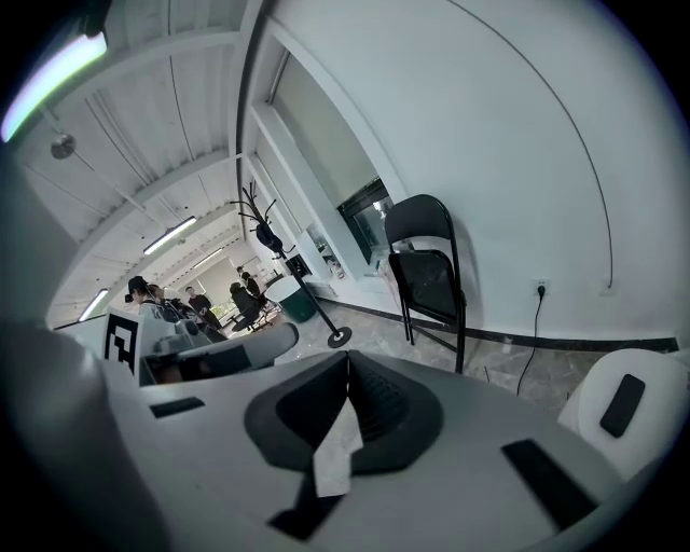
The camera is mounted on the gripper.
Along the camera's viewing axis, pixel x=341, y=293 is 7.0 ft out.
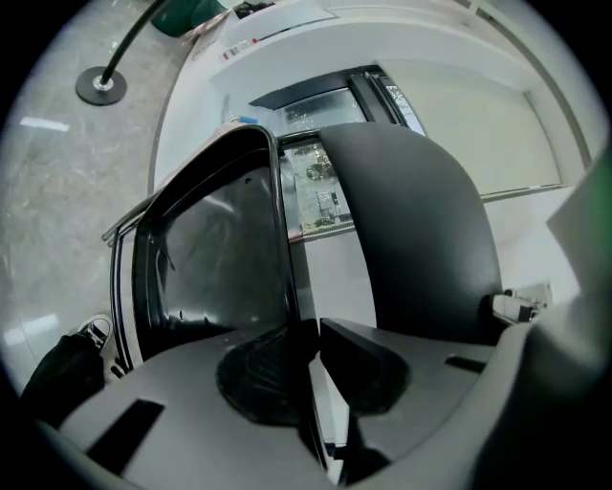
Along the camera's viewing axis, pixel x=316, y=112 is 2.0 ft out.
